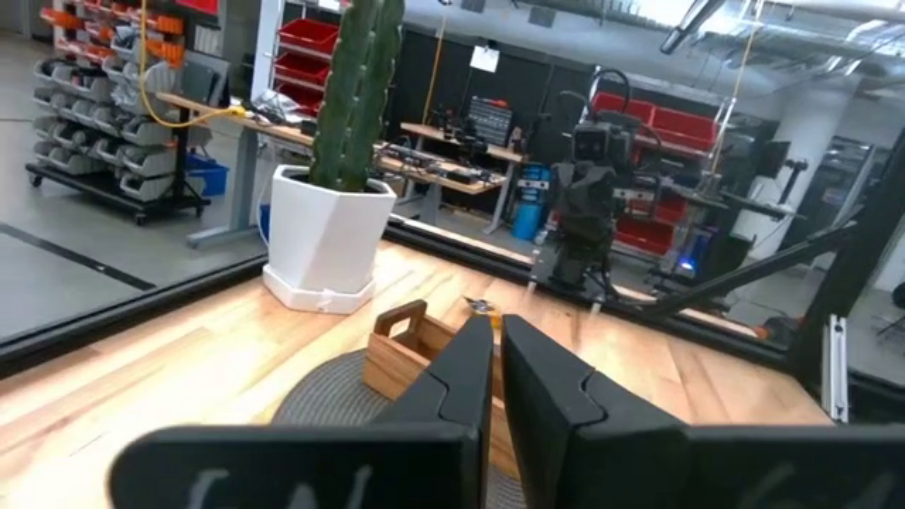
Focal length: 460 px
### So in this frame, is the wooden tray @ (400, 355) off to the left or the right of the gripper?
left

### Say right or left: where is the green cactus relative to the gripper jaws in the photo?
left

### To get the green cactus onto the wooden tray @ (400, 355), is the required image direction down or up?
down

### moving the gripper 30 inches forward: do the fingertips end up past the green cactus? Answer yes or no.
Yes.

